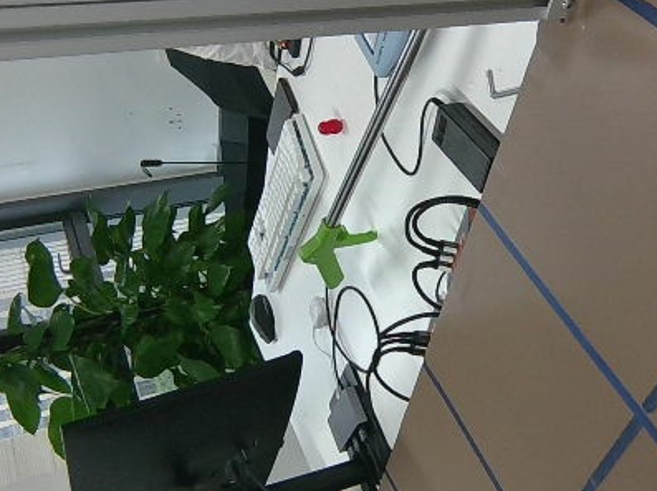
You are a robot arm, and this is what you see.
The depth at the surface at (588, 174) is 55.2 centimeters.
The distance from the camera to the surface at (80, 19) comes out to 39.7 centimeters.
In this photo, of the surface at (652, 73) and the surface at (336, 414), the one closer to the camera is the surface at (652, 73).
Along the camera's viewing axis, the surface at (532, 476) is 70.4 centimeters out.
